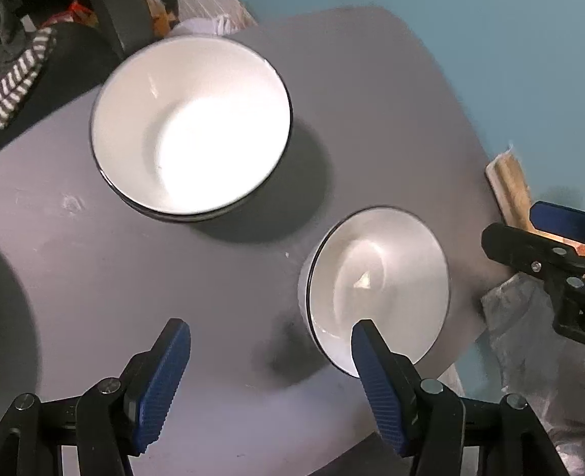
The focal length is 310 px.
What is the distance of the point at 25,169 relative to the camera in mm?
176

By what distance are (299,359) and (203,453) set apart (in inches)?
4.42

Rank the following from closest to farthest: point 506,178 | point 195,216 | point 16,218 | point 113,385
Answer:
point 113,385 < point 195,216 < point 16,218 < point 506,178

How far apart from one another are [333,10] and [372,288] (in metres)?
0.283

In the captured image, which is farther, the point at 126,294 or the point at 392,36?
the point at 392,36

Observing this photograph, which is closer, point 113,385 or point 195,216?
point 113,385

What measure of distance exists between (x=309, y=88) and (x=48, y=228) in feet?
0.795

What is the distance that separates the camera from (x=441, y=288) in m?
0.205

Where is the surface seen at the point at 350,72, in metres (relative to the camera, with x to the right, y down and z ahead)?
(0.058, -0.156, 0.262)

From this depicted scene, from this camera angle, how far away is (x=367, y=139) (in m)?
0.260

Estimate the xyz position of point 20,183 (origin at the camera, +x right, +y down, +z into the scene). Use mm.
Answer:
(-214, -45, 174)

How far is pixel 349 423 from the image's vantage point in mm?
234

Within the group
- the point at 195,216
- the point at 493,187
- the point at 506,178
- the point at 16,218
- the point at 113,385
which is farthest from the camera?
the point at 493,187

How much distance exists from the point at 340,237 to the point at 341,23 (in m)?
0.229

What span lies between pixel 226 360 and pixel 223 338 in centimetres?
1.7

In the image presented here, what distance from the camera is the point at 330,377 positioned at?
233 mm

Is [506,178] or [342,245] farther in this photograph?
[506,178]

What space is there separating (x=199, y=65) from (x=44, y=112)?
41.1cm

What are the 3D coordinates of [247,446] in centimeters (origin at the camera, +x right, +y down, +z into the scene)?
(-3.3, 16.8, 20.9)

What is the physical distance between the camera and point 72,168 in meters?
0.189

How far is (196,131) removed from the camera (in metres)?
0.200

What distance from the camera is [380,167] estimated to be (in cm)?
26.1

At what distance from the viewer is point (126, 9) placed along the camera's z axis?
0.856 feet
